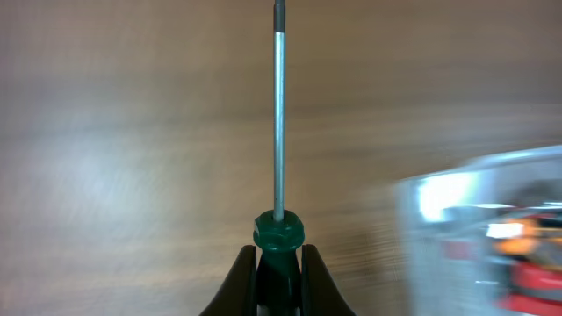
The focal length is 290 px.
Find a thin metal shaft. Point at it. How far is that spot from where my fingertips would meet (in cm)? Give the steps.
Where the fingertips would meet: pixel (278, 259), depth ~ 9.5 cm
Thin metal shaft: pixel (279, 34), depth ~ 7.1 cm
Forward = object depth - fingertip depth = 7.1 - 9.5 = -2.4 cm
Right of the fingertips ~ 0.0 cm
Down from the fingertips ~ -6.5 cm
Total distance = sqrt(forward**2 + right**2 + down**2) = sqrt((-2.4)**2 + 0.0**2 + (-6.5)**2) = 6.9 cm
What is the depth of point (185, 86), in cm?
24.9
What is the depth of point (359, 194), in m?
0.265
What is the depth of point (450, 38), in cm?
30.3
